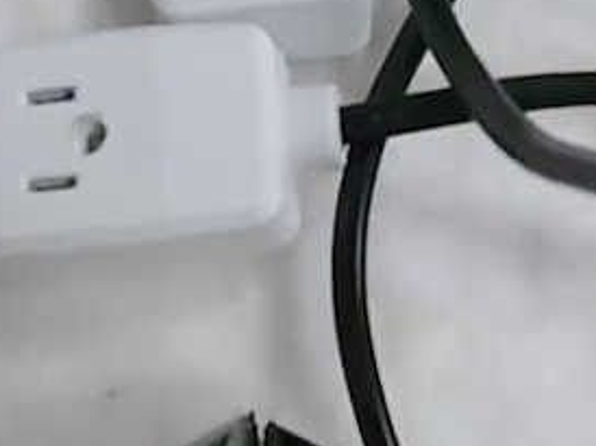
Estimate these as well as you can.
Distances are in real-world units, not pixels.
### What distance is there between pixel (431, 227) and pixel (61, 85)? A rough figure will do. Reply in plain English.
Close to 6 centimeters.

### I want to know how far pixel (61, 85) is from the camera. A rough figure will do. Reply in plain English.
The depth is 15 centimeters.

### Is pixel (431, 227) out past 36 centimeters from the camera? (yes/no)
no

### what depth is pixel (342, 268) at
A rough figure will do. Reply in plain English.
Around 15 centimeters.

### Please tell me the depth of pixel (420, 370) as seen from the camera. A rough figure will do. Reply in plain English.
16 centimeters from the camera.

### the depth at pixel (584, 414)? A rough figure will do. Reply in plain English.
Approximately 15 centimeters.

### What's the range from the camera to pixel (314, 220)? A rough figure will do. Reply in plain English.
Depth: 16 centimeters.

